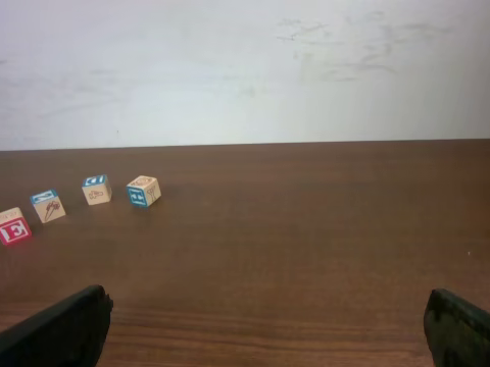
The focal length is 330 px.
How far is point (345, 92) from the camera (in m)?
0.57
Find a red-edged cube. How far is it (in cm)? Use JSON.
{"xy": [10, 224], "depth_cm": 39.9}
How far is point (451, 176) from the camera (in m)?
0.48
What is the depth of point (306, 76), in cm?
56.7
